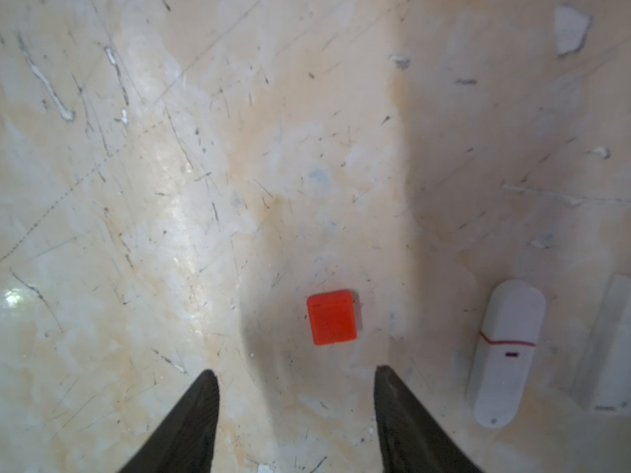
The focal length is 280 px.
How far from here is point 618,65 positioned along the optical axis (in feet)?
0.309

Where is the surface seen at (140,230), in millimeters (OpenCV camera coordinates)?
(-66, -2, 98)

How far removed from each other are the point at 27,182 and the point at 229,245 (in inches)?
2.93

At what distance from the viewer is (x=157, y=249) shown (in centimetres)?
10.1

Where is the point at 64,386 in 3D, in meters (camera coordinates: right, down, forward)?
(-0.110, 0.061, 0.115)

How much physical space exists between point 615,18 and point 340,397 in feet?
0.513

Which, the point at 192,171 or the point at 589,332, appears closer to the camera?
the point at 192,171

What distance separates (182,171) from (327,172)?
0.168 feet

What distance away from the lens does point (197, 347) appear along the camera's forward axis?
0.373 ft

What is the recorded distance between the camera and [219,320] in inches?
4.36

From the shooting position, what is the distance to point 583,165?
10.3cm

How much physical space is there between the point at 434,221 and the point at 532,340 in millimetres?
58

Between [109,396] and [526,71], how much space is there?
198mm

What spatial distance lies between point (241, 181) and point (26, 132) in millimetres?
75

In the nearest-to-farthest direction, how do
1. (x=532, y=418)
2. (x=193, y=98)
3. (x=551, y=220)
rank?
(x=193, y=98) → (x=551, y=220) → (x=532, y=418)

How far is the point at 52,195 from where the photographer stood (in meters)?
0.092

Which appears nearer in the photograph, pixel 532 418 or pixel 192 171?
pixel 192 171

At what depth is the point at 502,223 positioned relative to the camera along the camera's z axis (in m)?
0.107

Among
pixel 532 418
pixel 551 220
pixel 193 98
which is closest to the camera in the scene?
pixel 193 98

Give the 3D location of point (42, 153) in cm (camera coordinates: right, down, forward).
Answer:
(-9.5, -2.7, 8.8)

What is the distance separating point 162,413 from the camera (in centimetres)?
12.2

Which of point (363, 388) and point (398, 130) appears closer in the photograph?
point (398, 130)

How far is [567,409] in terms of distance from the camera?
0.441 feet
